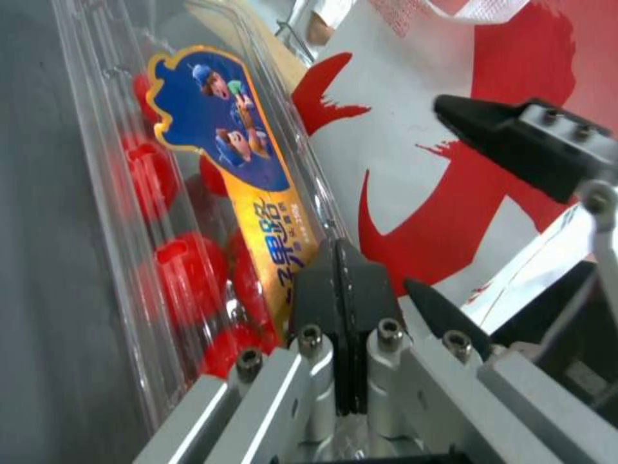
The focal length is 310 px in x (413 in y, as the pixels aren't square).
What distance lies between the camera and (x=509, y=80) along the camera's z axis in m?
0.240

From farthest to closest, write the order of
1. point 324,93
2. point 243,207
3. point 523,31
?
1. point 324,93
2. point 523,31
3. point 243,207

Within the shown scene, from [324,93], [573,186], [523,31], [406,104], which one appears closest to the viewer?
[573,186]

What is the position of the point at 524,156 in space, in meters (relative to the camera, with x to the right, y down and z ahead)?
(0.087, -0.024, 0.126)

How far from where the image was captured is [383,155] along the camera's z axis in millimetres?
306

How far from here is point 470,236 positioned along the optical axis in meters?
0.251

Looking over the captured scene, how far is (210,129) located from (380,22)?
23.6 centimetres

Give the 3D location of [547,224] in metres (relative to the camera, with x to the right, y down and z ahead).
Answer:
(0.172, -0.006, 0.225)

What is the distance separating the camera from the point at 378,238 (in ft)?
0.981

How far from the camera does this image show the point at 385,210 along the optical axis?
29.9 cm

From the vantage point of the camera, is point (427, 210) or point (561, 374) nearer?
point (561, 374)

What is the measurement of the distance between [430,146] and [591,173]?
0.172m

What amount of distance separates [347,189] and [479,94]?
13.3cm

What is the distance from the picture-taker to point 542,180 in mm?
126

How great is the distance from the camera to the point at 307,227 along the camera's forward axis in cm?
17.4

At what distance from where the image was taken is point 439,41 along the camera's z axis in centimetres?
27.8

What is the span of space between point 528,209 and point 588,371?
0.379 ft

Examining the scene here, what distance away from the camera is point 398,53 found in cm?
30.6

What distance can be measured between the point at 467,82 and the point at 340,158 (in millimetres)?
130

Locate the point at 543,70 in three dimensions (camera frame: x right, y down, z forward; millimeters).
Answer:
(171, -90, 228)

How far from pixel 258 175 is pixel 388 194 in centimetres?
16.2

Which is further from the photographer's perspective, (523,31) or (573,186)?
(523,31)

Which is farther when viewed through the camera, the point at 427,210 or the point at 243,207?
the point at 427,210
